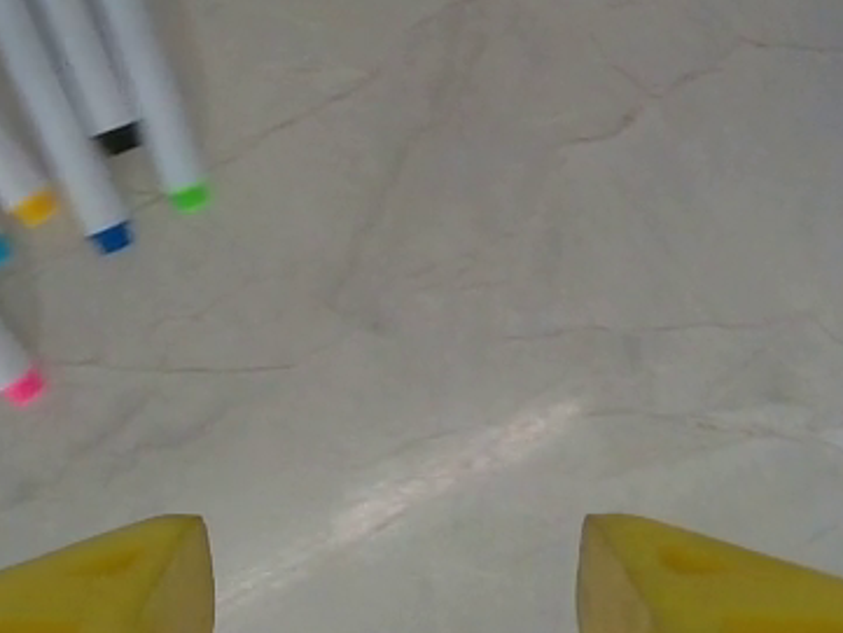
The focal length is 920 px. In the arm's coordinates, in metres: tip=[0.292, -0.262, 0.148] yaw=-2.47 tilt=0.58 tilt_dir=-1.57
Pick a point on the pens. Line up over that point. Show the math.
Pens: at (5, 5)
Where the gripper would land: (182, 368)
Error right in the image ≈ -0.037 m
Error up in the image ≈ 0.079 m
Image right, in the arm's axes = (cos(yaw), sin(yaw)) = (cos(-2.47), sin(-2.47)) = (-0.783, -0.622)
Image up, in the arm's axes = (-sin(yaw), cos(yaw)) = (0.622, -0.783)
Move = error right × image right + error up × image up = -0.037 × (-0.783, -0.622) + 0.079 × (0.622, -0.783) = (0.078, -0.039) m
Target = tip + move = (0.292, -0.262) + (0.078, -0.039) = (0.370, -0.301) m
Length of the move = √(0.078² + (-0.039)²) = 0.087 m
Lined up before moving (within 0.02 m)? 0.087 ≥ 0.02, so no
